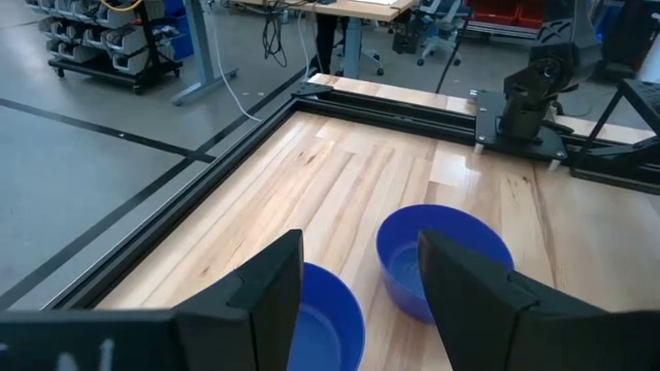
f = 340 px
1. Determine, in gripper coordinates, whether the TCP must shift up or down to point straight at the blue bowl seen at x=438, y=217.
down
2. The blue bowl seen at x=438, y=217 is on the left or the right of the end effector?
right
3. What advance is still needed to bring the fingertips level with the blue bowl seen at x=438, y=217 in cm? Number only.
21.6
